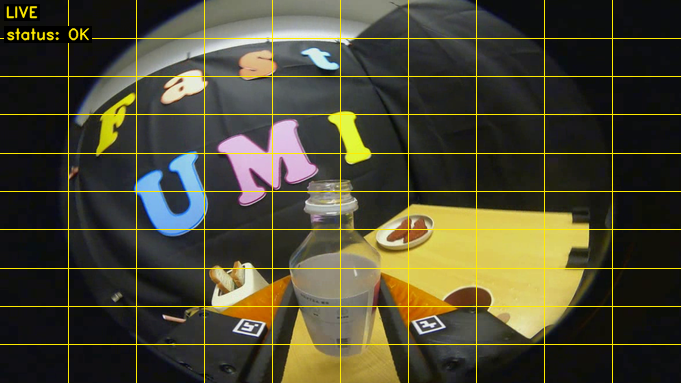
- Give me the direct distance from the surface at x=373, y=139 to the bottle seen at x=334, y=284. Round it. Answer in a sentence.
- The distance is about 1.01m.
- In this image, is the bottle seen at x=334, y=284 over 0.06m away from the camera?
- yes
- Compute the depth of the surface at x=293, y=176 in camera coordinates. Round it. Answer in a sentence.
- The depth is 0.75m.
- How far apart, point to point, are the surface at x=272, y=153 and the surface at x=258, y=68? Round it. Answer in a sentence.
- It's about 0.56m.
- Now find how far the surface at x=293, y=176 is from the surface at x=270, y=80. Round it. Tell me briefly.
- About 0.57m.
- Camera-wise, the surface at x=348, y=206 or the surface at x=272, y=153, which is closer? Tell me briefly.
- The surface at x=348, y=206.
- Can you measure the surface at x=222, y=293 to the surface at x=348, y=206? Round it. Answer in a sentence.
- My estimate is 0.43m.
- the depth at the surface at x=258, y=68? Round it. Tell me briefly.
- 0.70m or so.
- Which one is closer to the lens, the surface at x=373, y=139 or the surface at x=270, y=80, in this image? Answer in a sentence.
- Pretty sure it's the surface at x=270, y=80.
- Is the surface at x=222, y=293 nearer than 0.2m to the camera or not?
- no
